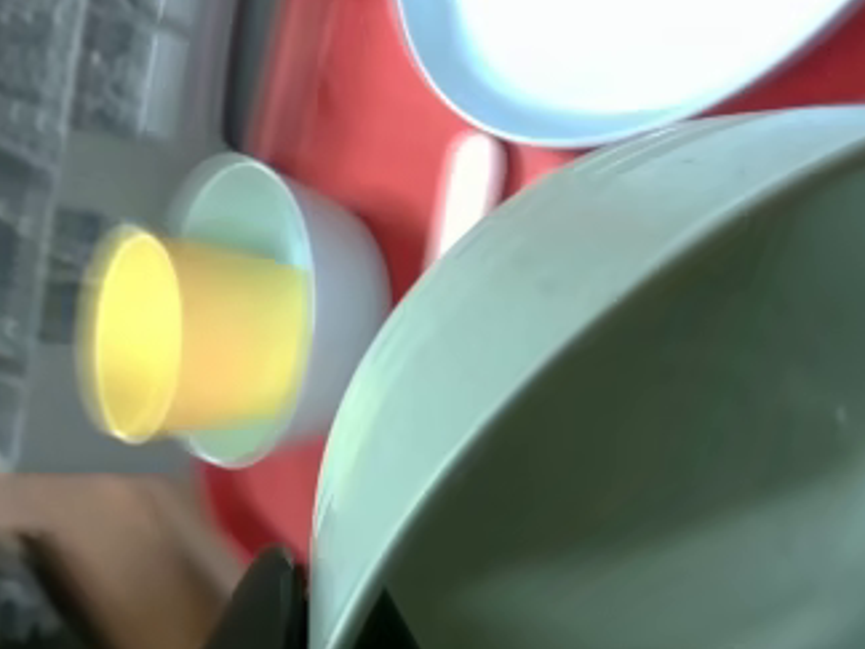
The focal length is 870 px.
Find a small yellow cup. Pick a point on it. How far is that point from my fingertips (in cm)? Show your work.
Where the fingertips would meet: at (307, 586), depth ≈ 9.5 cm
Small yellow cup: at (196, 308), depth ≈ 28.4 cm
Ahead = object depth − fingertip depth = 28.4 − 9.5 = 18.9 cm
Right of the fingertips ≈ -3.7 cm
Down from the fingertips ≈ -2.1 cm
Distance = √(ahead² + right² + down²) = √(18.9² + (-3.7)² + (-2.1)²) = 19.4 cm
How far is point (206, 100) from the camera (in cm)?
39.1
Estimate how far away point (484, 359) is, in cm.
7.5
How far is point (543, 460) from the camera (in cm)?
12.4
